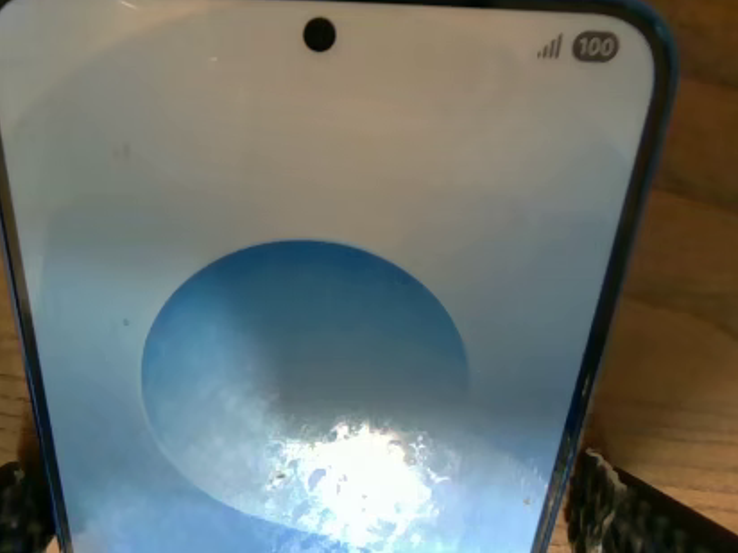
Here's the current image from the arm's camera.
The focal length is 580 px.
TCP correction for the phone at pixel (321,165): Right: 0 centimeters / up: 6 centimeters
